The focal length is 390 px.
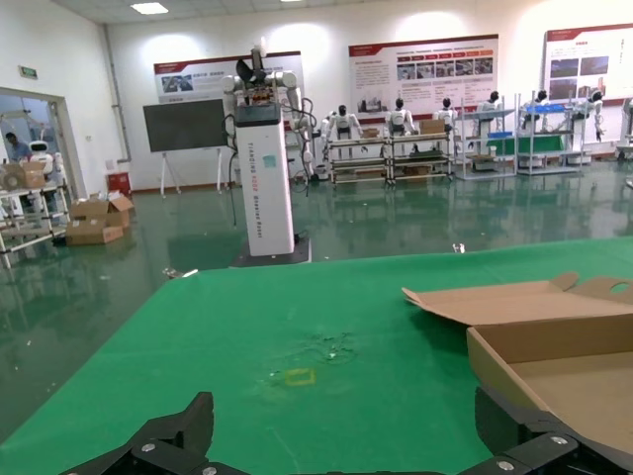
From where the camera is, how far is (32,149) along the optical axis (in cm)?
508.2

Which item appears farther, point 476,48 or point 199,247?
point 476,48

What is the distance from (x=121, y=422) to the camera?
1.495 ft

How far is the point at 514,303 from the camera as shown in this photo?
0.635m

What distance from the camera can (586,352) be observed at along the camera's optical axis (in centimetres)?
49.1

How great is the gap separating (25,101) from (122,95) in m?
1.604

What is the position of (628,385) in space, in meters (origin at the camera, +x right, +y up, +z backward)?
(0.356, -0.169, -0.434)

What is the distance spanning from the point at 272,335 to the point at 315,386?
14.8 centimetres

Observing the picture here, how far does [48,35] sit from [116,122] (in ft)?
5.127

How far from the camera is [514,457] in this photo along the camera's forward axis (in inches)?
4.54

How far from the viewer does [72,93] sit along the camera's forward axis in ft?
19.190

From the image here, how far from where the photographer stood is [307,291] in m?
0.764

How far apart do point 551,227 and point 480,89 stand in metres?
3.798

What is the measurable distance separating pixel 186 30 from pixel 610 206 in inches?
254.49

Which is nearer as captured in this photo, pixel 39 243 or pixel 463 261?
pixel 463 261

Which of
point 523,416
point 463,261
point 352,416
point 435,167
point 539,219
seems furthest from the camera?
point 435,167

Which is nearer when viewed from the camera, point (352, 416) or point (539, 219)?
point (352, 416)

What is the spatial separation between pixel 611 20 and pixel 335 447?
8092 millimetres

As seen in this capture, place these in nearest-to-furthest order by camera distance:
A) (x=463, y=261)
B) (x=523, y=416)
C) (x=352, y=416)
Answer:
(x=523, y=416), (x=352, y=416), (x=463, y=261)

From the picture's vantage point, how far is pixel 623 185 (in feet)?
15.317

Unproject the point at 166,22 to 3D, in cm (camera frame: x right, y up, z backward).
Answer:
(-242.3, 351.2, -632.9)

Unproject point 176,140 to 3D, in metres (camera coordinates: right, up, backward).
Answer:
(-2.268, 1.579, -6.394)

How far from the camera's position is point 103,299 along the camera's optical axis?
2875mm
